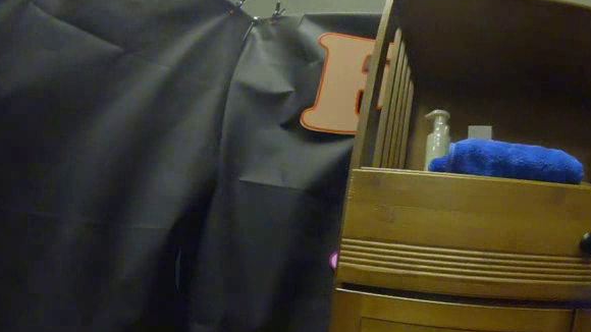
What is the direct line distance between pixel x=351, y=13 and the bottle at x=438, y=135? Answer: approx. 62.1 cm
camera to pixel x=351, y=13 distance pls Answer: approx. 92.1 cm
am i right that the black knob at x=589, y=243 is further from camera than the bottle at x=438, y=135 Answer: no
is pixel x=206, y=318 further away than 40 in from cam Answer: no
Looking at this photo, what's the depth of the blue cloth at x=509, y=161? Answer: approx. 30.9 cm
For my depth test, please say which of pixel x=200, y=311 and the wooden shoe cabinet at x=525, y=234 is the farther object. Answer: pixel x=200, y=311
